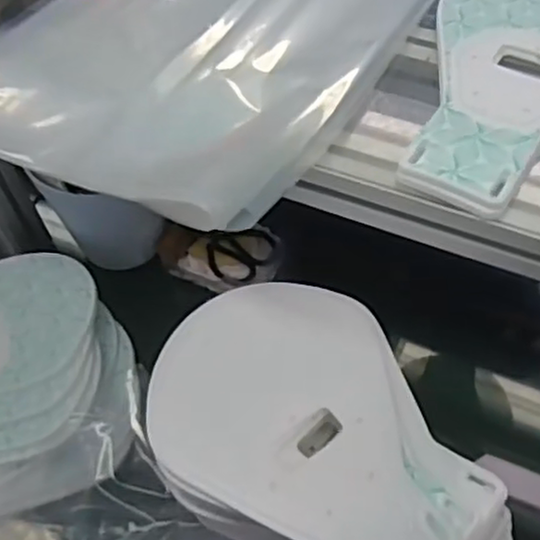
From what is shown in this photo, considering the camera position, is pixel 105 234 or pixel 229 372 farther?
pixel 105 234

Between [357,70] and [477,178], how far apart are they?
12.8 cm

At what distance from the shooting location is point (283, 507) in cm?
46.3

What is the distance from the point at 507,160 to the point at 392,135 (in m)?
0.083

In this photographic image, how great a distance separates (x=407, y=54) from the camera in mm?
513

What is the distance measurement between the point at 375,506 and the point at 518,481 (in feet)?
2.340

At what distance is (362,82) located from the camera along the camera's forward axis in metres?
0.488

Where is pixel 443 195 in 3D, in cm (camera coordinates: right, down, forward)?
(10.7, -4.6, 42.4)

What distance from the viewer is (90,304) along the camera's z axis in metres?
0.687

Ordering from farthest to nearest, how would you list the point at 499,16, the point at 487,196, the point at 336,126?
1. the point at 499,16
2. the point at 336,126
3. the point at 487,196

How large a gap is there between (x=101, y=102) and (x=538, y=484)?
0.878 meters

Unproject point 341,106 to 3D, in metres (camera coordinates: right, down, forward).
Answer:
(0.049, -0.112, 0.473)

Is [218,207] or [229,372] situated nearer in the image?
[218,207]

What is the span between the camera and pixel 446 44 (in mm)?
498

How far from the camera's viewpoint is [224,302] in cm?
53.9

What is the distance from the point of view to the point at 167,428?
490 mm

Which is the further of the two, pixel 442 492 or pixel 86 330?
pixel 86 330

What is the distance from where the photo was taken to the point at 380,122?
47.7 centimetres

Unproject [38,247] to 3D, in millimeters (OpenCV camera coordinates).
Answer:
(-257, -25, 805)

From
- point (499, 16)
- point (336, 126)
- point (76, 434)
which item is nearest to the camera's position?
point (336, 126)

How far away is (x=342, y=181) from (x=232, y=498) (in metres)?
0.222

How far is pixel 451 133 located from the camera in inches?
17.32

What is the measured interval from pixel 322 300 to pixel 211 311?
0.086 meters
